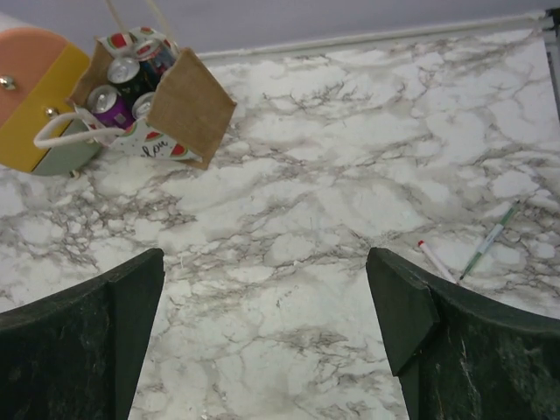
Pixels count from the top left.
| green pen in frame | YES. |
